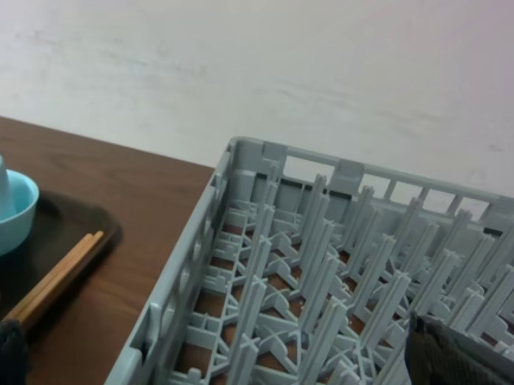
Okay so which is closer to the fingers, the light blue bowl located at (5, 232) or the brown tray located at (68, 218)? light blue bowl
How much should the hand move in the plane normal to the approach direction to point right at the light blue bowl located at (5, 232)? 0.181 m left and 0.086 m down
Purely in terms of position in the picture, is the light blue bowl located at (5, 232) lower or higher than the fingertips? higher
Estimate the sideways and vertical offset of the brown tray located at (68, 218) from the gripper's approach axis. 0.159 m left and 0.114 m down
